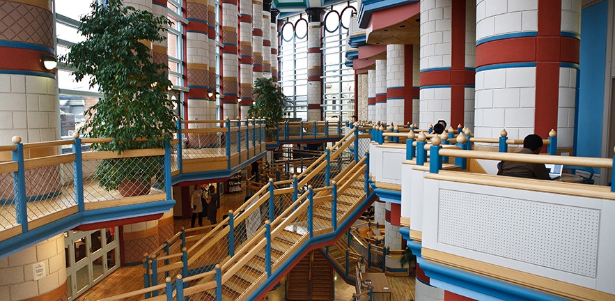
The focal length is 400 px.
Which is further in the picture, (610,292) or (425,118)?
(425,118)

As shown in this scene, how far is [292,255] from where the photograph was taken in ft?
25.6

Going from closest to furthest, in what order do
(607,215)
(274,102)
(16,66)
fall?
(607,215) < (16,66) < (274,102)

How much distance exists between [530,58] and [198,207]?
1087 cm

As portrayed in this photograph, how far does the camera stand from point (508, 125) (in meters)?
5.46

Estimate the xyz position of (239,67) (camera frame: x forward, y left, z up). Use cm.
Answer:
(2530, 432, 522)

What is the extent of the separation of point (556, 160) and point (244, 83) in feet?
74.4

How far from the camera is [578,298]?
2918 mm

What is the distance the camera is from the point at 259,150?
44.7 ft

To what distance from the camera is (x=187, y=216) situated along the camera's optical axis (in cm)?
1577

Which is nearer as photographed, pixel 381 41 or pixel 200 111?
pixel 381 41

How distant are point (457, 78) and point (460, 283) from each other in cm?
604

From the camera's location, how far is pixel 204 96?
1577 cm

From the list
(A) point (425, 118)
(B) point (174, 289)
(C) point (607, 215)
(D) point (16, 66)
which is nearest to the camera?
(C) point (607, 215)

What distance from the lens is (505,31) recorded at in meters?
5.39

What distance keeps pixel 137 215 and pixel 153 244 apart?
499 centimetres

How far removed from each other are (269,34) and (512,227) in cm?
2857

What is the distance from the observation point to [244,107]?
80.3 ft

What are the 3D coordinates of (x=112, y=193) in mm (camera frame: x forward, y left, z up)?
(6438, 3140, -690)

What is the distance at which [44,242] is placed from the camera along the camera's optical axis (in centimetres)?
648

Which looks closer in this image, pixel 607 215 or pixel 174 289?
pixel 607 215

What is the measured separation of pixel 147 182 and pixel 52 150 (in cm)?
187

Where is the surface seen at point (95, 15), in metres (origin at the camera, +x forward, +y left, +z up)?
(6.66, 3.53, 2.25)
